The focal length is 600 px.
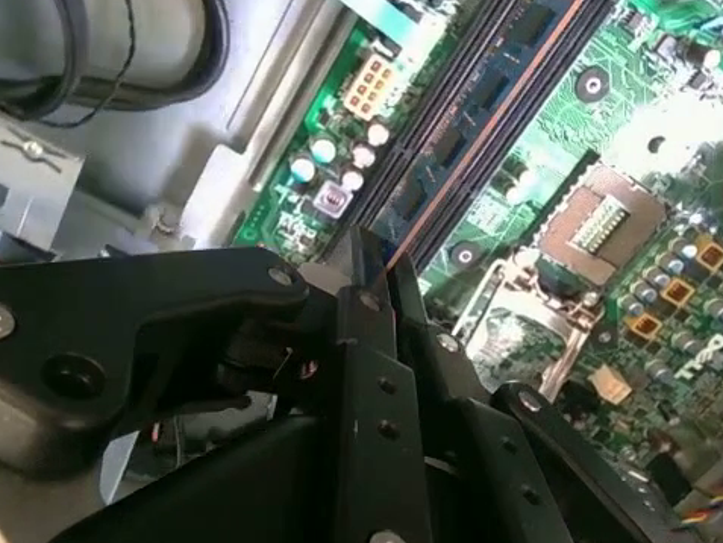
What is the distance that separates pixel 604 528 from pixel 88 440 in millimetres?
77

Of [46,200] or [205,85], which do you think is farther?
[205,85]

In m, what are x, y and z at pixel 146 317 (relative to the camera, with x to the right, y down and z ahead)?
(-0.030, 0.006, 0.082)

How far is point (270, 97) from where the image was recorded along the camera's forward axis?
217mm

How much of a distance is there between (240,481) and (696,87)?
0.21 metres

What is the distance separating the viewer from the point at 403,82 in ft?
0.65

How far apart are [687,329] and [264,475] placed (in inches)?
9.39

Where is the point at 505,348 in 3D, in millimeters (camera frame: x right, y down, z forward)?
(61, 33, 256)

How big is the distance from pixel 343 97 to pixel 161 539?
166 mm

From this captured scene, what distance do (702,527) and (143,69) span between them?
0.29 meters

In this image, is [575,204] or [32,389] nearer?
[32,389]

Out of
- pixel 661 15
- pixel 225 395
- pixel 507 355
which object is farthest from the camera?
pixel 507 355

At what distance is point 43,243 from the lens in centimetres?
17.8

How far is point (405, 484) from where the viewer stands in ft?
0.24

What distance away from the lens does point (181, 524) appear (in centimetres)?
6.3

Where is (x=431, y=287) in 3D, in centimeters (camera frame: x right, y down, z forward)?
(2.8, 0.6, 24.1)

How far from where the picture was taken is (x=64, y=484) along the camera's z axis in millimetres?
66

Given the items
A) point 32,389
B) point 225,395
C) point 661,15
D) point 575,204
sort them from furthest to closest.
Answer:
point 575,204 → point 661,15 → point 225,395 → point 32,389

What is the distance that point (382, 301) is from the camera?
127 mm

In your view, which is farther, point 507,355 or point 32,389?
point 507,355

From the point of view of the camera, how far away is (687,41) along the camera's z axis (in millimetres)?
205

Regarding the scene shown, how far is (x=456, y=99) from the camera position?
202mm

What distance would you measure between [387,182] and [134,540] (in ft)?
0.55
